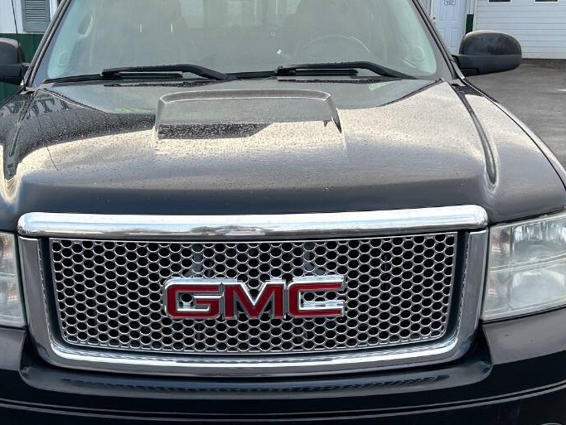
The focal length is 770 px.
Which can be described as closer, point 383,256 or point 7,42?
point 383,256

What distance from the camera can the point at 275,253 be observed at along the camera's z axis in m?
1.88

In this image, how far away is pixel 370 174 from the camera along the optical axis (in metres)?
1.95

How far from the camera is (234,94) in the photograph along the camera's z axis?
2595mm

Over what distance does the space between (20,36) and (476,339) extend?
8.89 meters

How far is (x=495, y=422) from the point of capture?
1968 mm

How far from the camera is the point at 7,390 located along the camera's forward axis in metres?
1.88

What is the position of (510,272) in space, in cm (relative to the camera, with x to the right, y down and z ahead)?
(59, 16, 204)

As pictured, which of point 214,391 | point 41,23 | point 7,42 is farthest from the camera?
point 41,23

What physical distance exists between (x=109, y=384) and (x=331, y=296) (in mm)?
590

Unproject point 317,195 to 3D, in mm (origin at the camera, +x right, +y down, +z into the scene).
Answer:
(82, -41, 1872)

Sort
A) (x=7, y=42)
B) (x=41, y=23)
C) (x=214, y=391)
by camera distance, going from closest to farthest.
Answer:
1. (x=214, y=391)
2. (x=7, y=42)
3. (x=41, y=23)

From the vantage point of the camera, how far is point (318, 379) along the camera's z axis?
1917 millimetres

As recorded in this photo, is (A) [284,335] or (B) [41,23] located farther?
(B) [41,23]

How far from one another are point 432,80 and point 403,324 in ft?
4.43

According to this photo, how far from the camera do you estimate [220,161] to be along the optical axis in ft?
6.46

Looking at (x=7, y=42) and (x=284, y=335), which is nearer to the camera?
(x=284, y=335)

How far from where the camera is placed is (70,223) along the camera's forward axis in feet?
6.05

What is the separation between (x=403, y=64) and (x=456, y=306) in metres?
1.47

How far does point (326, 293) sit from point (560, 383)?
0.67 metres

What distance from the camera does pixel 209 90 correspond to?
2683mm

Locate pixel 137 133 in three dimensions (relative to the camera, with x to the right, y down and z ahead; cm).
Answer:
(-42, -23, 220)

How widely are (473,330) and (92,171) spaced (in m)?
1.05
